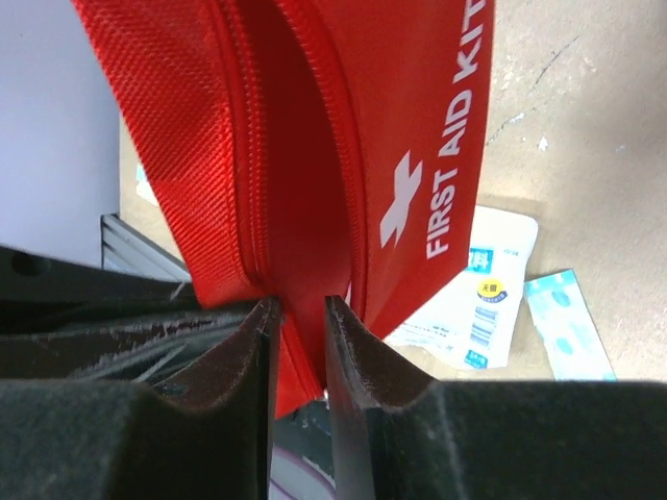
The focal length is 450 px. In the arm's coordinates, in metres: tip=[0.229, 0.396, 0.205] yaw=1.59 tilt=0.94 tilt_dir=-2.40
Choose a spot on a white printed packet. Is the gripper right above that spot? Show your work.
White printed packet: pixel (462, 325)
Spot straight below the gripper: (497, 229)
Offset right in the picture ≈ -0.017 m
Offset up in the picture ≈ -0.067 m
Picture right, in the arm's axes = (cos(yaw), sin(yaw)) = (cos(1.59), sin(1.59)) = (-0.019, 1.000)
Picture up, in the arm's axes = (-sin(yaw), cos(yaw)) = (-1.000, -0.019)
Move = offset right · picture right + offset up · picture up = -0.017 · (-0.019, 1.000) + (-0.067) · (-1.000, -0.019) = (0.067, -0.016) m
Goal = tip + move = (0.229, 0.396) + (0.067, -0.016) = (0.296, 0.380) m
Length of the move = √(0.067² + (-0.016)²) = 0.069 m
Lined up (within 0.02 m)? 0.069 ≥ 0.02, so no
